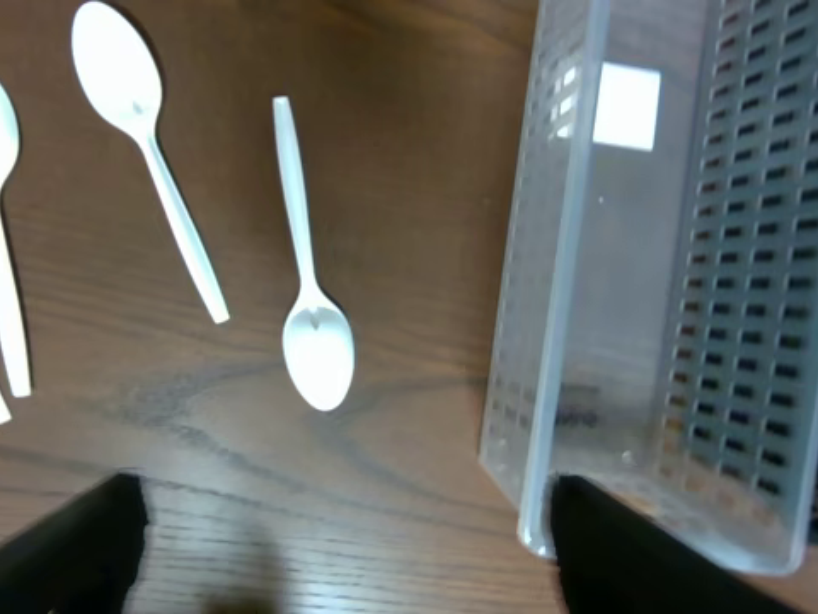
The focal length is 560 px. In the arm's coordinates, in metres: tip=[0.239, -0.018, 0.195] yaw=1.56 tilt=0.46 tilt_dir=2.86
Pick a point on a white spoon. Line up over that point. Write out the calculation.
White spoon: at (321, 357)
Spot straight below the gripper: (289, 364)
Gap right in the picture ≈ 0.017 m
Gap up in the picture ≈ 0.004 m
Picture right, in the arm's axes = (cos(yaw), sin(yaw)) = (cos(1.56), sin(1.56)) = (0.011, 1.000)
Picture up, in the arm's axes = (-sin(yaw), cos(yaw)) = (-1.000, 0.011)
Move = gap right * picture right + gap up * picture up = 0.017 * (0.011, 1.000) + 0.004 * (-1.000, 0.011) = (-0.004, 0.017) m
Goal = tip + move = (0.239, -0.018) + (-0.004, 0.017) = (0.235, -0.001) m
Distance to move = sqrt((-0.004)^2 + 0.017^2) = 0.017 m
Lined up already (within 0.02 m)? 0.017 < 0.02, so yes
